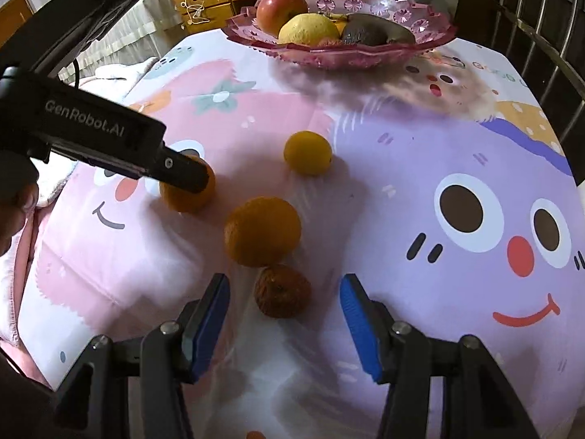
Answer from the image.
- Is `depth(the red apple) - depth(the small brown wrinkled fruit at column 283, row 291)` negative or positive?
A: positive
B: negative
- A: positive
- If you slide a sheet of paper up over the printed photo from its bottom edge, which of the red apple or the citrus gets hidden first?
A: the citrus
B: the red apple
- A: the citrus
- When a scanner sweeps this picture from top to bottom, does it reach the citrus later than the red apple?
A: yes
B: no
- A: yes
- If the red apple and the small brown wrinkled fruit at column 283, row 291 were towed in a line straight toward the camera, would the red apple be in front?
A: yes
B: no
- B: no
